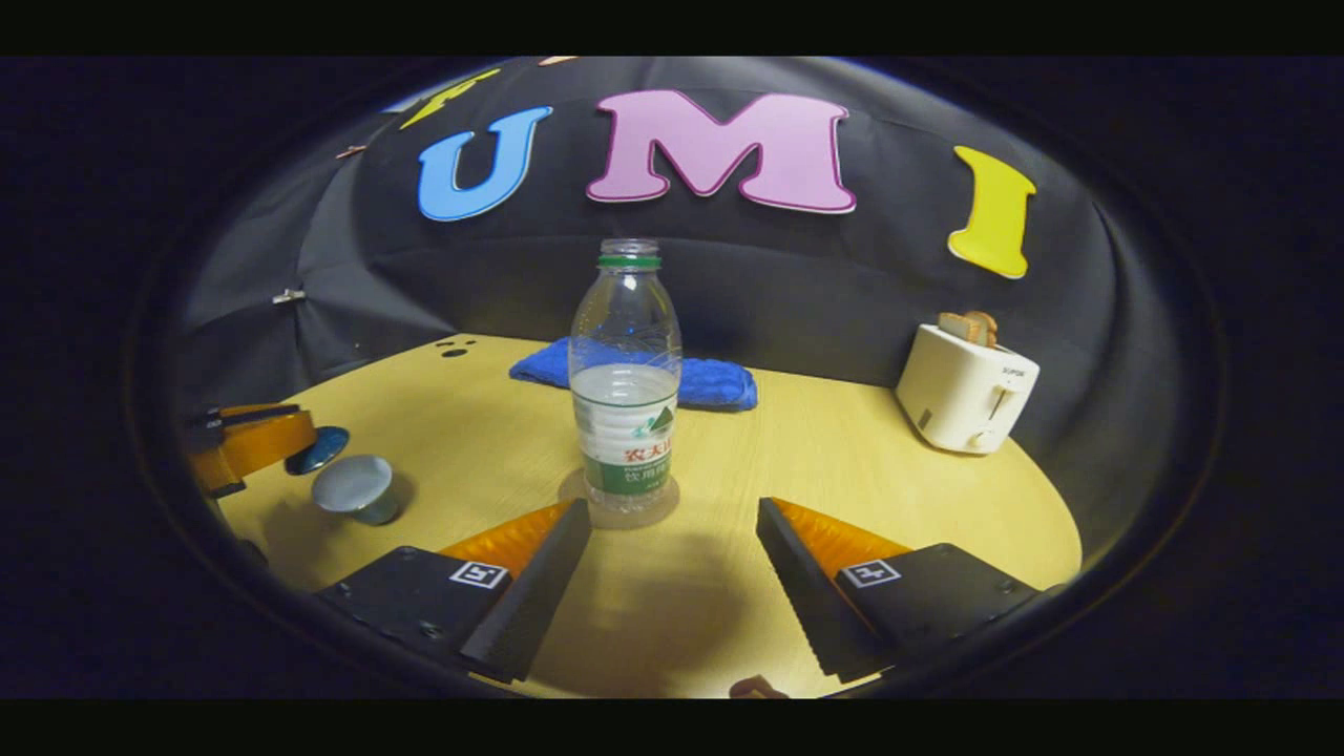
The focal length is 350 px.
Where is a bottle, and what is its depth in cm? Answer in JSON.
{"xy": [627, 332], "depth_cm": 16.0}
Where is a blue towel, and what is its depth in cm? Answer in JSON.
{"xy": [716, 381], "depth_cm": 39.3}
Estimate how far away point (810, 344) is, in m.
0.480
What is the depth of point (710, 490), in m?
0.267
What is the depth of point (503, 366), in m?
0.492
